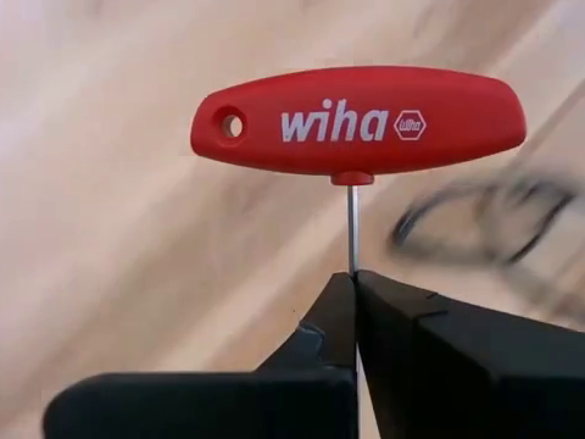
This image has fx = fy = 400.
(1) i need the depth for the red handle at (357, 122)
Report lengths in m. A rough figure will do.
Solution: about 0.09m
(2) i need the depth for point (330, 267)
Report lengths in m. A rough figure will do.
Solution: about 0.21m
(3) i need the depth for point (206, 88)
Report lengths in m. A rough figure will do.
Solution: about 0.23m
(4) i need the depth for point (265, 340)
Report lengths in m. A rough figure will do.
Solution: about 0.20m
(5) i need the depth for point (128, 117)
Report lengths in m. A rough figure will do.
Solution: about 0.23m
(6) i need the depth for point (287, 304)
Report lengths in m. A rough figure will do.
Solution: about 0.21m
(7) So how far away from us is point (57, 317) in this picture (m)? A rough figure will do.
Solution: about 0.20m
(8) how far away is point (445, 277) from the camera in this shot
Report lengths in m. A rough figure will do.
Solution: about 0.21m
